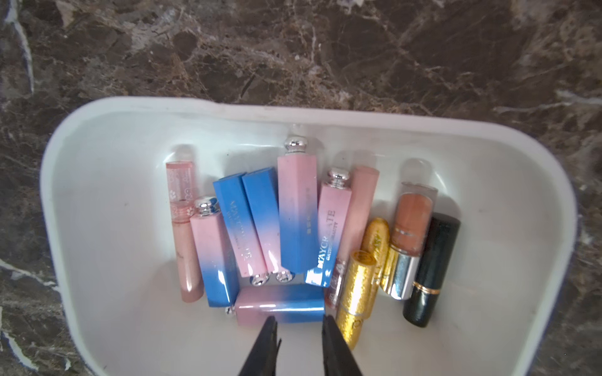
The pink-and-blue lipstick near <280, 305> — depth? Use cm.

From the lens, the pink-and-blue lipstick near <280, 305> is about 15.8 cm away.

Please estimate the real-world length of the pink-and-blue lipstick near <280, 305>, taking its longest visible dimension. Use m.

Measured along its longest side, the pink-and-blue lipstick near <280, 305> is about 0.069 m.

